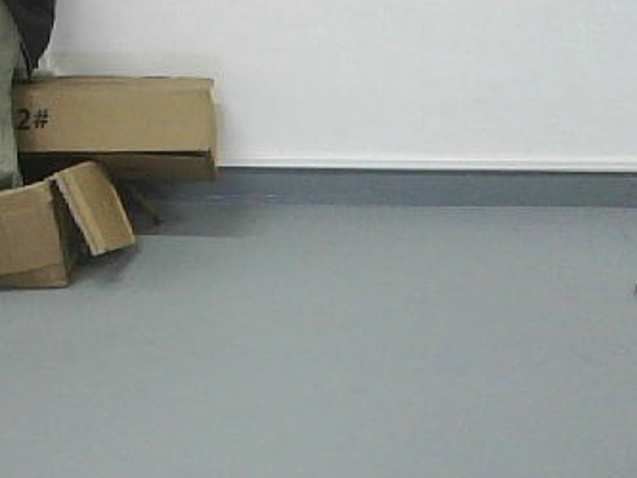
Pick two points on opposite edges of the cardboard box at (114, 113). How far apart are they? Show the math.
Physical span ≈ 25.2 cm
Endpoints: (114, 77), (114, 176)
Span in pixels = 176 - 77 = 99 px
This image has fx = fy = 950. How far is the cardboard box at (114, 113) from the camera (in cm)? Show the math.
Distance = focal length × physical span / span in pixels = 950 × 25.2 / 99 = 241.8 cm
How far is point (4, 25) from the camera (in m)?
2.19
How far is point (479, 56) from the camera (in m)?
2.41
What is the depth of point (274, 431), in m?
1.73
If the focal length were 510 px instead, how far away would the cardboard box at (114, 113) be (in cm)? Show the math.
Distance = focal length × physical span / span in pixels = 510 × 25.2 / 99 = 129.8 cm
